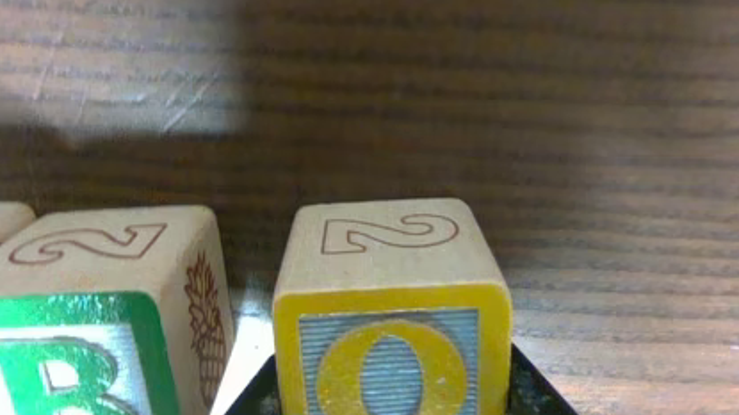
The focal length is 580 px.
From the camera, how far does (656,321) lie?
0.108 m

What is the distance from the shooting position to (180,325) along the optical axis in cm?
7.9

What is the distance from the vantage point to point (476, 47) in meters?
0.091

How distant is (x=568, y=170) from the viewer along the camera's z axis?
0.098 metres

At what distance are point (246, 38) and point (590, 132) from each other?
58 mm

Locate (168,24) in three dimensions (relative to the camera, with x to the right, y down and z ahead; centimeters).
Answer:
(-3.1, -2.8, 8.9)

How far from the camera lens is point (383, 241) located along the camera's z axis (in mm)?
88

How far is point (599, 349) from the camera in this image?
0.110m

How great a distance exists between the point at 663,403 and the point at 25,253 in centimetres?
11.7

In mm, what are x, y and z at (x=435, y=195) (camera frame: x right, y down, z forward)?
(11, -2, 99)

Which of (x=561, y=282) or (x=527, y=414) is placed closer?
(x=527, y=414)

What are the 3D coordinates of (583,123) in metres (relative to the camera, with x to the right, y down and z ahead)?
(0.036, -0.014, 0.095)

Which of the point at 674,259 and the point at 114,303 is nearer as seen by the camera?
the point at 114,303

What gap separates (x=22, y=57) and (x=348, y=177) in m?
0.055

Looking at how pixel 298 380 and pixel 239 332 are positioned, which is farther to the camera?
pixel 239 332

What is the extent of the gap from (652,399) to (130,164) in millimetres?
108

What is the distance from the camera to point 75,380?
2.91 inches

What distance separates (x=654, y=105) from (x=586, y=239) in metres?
0.025

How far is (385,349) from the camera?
78 millimetres

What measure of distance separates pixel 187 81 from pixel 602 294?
0.269ft

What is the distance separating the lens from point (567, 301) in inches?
4.20
